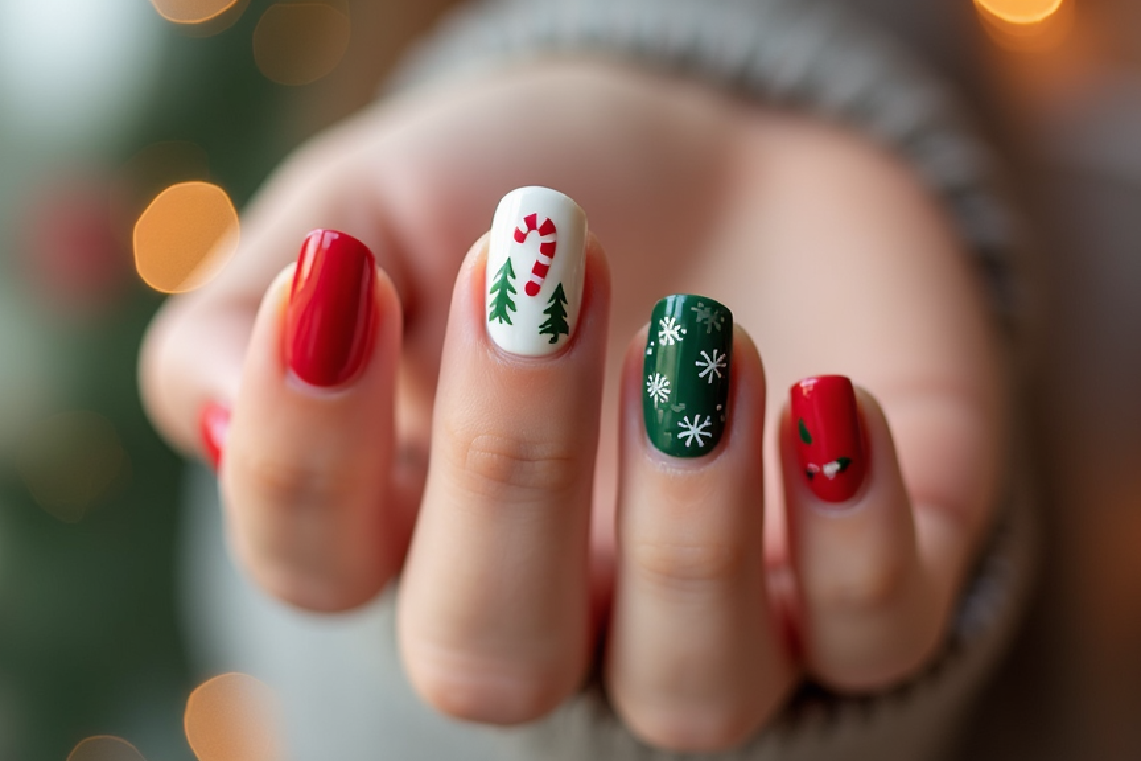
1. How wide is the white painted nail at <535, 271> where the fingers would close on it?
0.9 centimeters
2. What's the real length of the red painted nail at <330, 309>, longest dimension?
1.4 centimeters
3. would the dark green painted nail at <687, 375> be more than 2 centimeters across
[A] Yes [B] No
[B] No
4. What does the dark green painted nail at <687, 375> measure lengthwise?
1.5 centimeters
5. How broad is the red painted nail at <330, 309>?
0.8 centimeters
